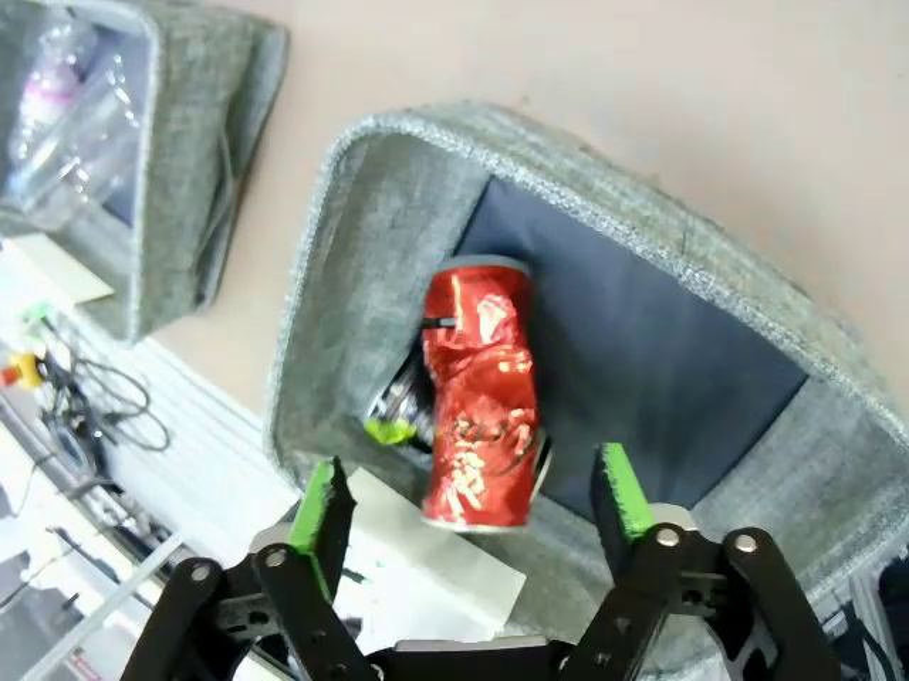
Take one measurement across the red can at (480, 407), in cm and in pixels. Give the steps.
Actual span ~ 12.8 cm
Edges: (479, 258), (481, 531)
Span in the image = sqrt((481 - 479)**2 + (531 - 258)**2) = 273 px
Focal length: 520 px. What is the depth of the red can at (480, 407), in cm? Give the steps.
Distance from the camera = focal length * actual span / span in the image = 520 * 12.8 / 273 = 24.4 cm
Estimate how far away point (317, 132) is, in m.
0.286
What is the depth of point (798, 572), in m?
0.194
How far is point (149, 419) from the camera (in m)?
0.690
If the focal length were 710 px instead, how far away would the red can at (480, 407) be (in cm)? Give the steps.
Distance from the camera = focal length * actual span / span in the image = 710 * 12.8 / 273 = 33.3 cm
